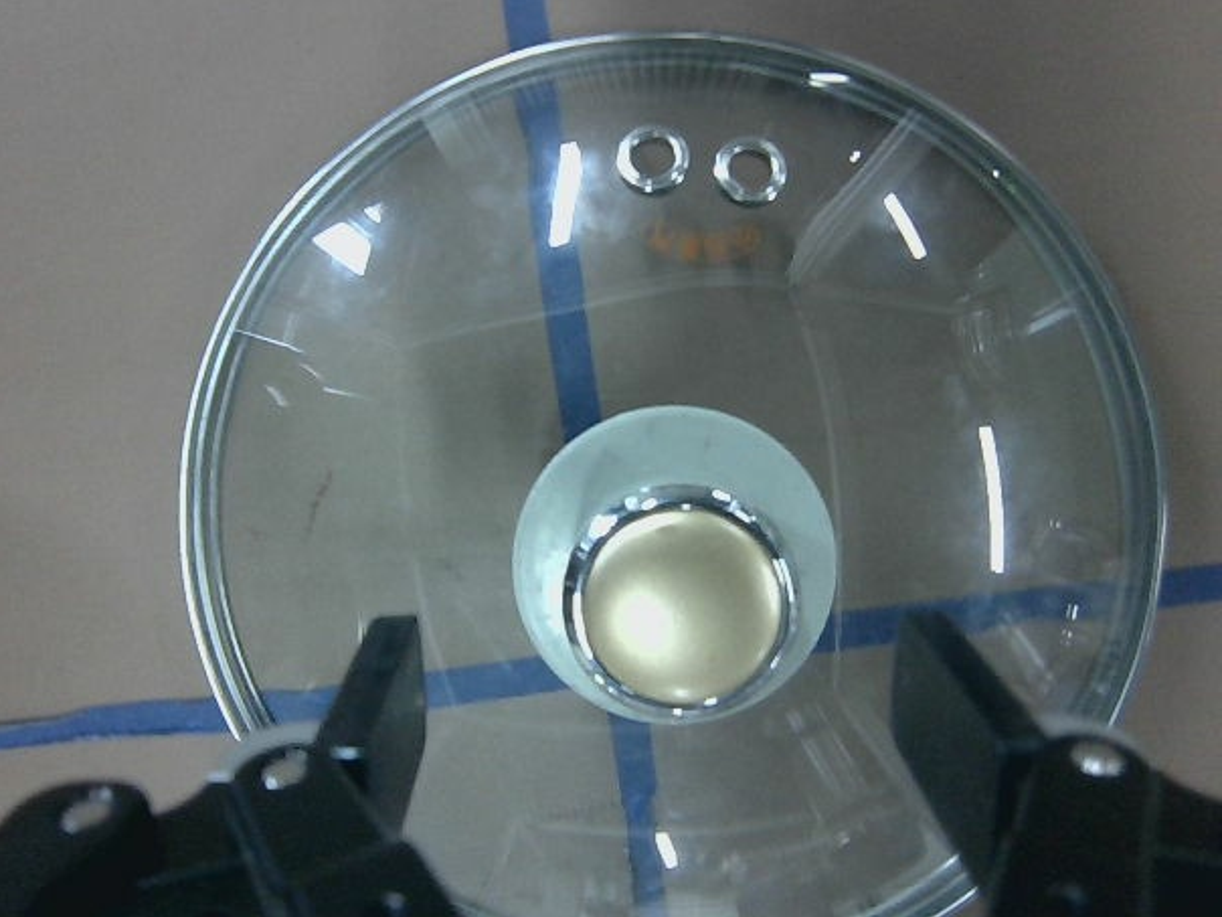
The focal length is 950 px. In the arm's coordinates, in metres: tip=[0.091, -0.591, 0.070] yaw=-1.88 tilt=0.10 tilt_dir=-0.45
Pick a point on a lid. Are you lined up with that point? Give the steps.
Lid: at (666, 361)
Spot straight below the gripper: (654, 634)
Gap right in the image ≈ 0.007 m
Gap up in the image ≈ 0.047 m
Image right, in the arm's axes = (cos(yaw), sin(yaw)) = (cos(-1.88), sin(-1.88)) = (-0.304, -0.953)
Image up, in the arm's axes = (-sin(yaw), cos(yaw)) = (0.953, -0.304)
Move = gap right × image right + gap up × image up = 0.007 × (-0.304, -0.953) + 0.047 × (0.953, -0.304) = (0.043, -0.021) m
Target = tip + move = (0.091, -0.591) + (0.043, -0.021) = (0.134, -0.612) m
Length of the move = √(0.043² + (-0.021)²) = 0.048 m
Lined up (within 0.02 m)? 0.048 ≥ 0.02, so no
